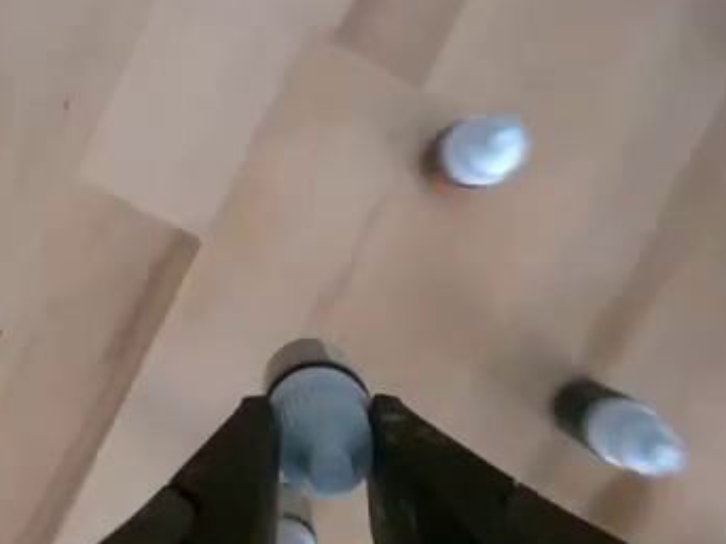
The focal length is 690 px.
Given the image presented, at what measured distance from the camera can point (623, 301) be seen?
22.9cm

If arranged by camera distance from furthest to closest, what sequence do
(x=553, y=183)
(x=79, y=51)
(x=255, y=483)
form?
1. (x=553, y=183)
2. (x=79, y=51)
3. (x=255, y=483)

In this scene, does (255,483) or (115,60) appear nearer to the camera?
(255,483)

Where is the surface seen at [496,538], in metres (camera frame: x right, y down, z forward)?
(0.012, 0.025, 0.064)

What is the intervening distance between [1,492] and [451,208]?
0.17m

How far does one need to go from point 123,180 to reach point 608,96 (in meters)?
0.15

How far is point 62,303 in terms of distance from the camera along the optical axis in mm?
203

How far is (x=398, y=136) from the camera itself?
217 millimetres

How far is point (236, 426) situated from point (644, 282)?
0.573ft

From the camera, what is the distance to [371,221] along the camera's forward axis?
0.22 m

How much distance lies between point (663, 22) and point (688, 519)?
15.6cm

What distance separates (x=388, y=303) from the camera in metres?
0.22

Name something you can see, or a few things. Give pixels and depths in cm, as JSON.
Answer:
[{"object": "tiny white-capped bottle", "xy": [316, 422], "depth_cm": 9.8}]

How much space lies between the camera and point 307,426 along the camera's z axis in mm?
98

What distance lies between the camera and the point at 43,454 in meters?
0.20

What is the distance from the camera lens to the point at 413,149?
218 millimetres

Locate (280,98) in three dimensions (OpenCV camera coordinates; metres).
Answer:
(-0.026, -0.053, 0.211)

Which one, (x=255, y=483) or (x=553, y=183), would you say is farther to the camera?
(x=553, y=183)
